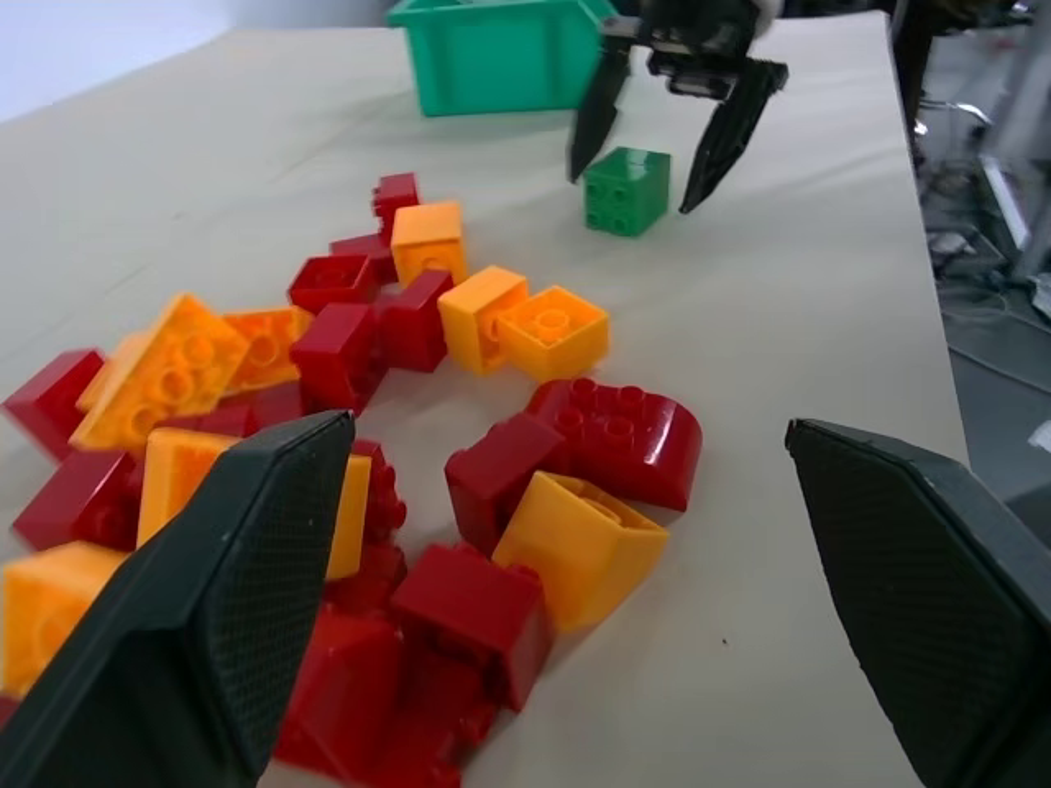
**Does the green block seen at x=626, y=184 measure wider than 3 in?**
No.

**To get the green block seen at x=626, y=184 to the teal bin seen at x=486, y=56, which way does it have to go in the frame: down or up?**
Up.

**If the teal bin seen at x=486, y=56 stays put, does the yellow brick seen at x=552, y=335 need a nudge closer to the camera or farther from the camera to meet it?**
Farther.

**Relative to the teal bin seen at x=486, y=56, is the green block seen at x=626, y=184 closer to or farther from the camera?**
Closer.

**Image-space vertical direction needed to move the yellow brick seen at x=552, y=335 onto the teal bin seen at x=486, y=56: up or down?**
Up.

